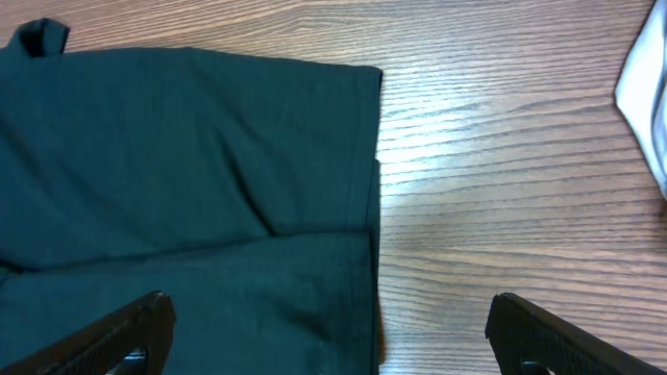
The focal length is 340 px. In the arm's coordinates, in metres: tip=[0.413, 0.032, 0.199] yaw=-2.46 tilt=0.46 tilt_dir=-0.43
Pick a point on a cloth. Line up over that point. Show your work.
Cloth: pixel (640, 89)
Spot straight below the gripper: (381, 222)
Error right in the image ≈ 0.184 m
Error up in the image ≈ 0.104 m
Image right, in the arm's axes = (cos(yaw), sin(yaw)) = (cos(-2.46), sin(-2.46)) = (-0.777, -0.630)
Image up, in the arm's axes = (-sin(yaw), cos(yaw)) = (0.630, -0.777)
Move = error right · image right + error up · image up = 0.184 · (-0.777, -0.630) + 0.104 · (0.630, -0.777) = (-0.077, -0.197) m
Target = tip + move = (0.413, 0.032) + (-0.077, -0.197) = (0.336, -0.165) m
Length of the move = √((-0.077)² + (-0.197)²) = 0.212 m
Lined up to begin with (within 0.02 m)? 0.212 ≥ 0.02, so no
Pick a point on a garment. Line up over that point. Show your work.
Garment: pixel (191, 168)
Spot straight below the gripper: (381, 222)
Error right in the image ≈ -0.189 m
Error up in the image ≈ 0.048 m
Image right, in the arm's axes = (cos(yaw), sin(yaw)) = (cos(-2.46), sin(-2.46)) = (-0.777, -0.630)
Image up, in the arm's axes = (-sin(yaw), cos(yaw)) = (0.630, -0.777)
Move = error right · image right + error up · image up = -0.189 · (-0.777, -0.630) + 0.048 · (0.630, -0.777) = (0.177, 0.082) m
Target = tip + move = (0.413, 0.032) + (0.177, 0.082) = (0.590, 0.114) m
Length of the move = √(0.177² + 0.082²) = 0.195 m
Lined up to begin with (within 0.02 m)? 0.195 ≥ 0.02, so no
